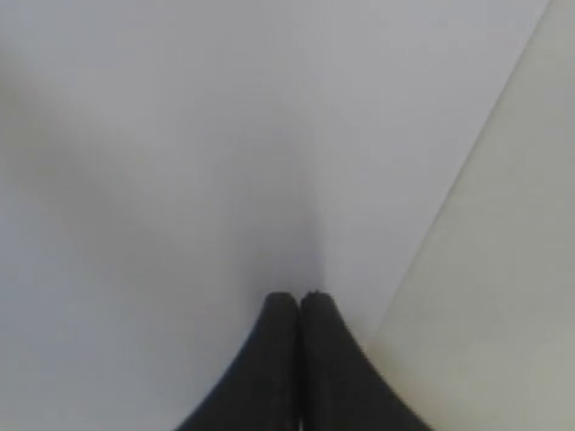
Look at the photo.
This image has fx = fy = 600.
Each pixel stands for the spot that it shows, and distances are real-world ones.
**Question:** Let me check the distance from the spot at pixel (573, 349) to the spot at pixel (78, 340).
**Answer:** 10.4 centimetres

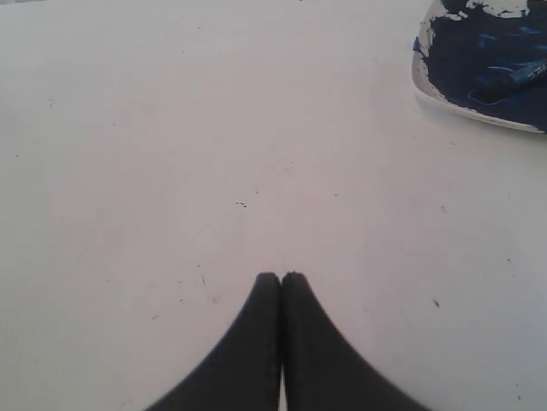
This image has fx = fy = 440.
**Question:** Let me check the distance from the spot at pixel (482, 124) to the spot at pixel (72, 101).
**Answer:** 39.6 centimetres

